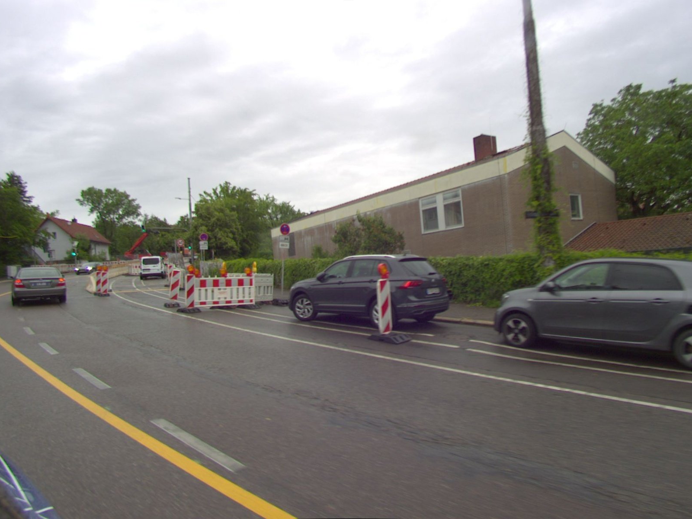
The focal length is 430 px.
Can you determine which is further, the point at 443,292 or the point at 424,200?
the point at 424,200

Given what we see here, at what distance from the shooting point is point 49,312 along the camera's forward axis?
14.7 meters

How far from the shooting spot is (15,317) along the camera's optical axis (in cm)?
1315

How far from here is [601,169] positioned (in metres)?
26.1

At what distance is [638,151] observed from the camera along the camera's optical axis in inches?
1001

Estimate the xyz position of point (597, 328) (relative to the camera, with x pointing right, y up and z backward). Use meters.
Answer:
(3.84, -1.03, -6.56)

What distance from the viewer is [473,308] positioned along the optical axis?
1183 cm

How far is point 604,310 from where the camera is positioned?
6.53 metres

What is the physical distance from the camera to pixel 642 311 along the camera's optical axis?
20.3ft

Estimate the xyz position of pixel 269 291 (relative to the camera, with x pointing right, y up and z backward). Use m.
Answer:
(-2.83, -1.16, -16.10)

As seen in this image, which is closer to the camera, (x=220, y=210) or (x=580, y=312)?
(x=580, y=312)

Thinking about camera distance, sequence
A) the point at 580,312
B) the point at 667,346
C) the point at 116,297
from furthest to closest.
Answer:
the point at 116,297 → the point at 580,312 → the point at 667,346

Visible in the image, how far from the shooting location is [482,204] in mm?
22004

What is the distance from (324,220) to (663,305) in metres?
29.6

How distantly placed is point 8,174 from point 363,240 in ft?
253

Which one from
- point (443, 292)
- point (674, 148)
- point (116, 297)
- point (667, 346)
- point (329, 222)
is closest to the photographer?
point (667, 346)

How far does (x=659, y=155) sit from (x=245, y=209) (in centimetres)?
5251

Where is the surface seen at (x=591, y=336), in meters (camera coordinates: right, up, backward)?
(3.80, -1.15, -6.65)

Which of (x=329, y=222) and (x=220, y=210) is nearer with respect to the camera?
(x=329, y=222)

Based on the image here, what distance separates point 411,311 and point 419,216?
57.3ft

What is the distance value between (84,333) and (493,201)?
18186 mm

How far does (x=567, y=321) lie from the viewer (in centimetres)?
686

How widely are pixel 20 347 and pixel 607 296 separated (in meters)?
10.2
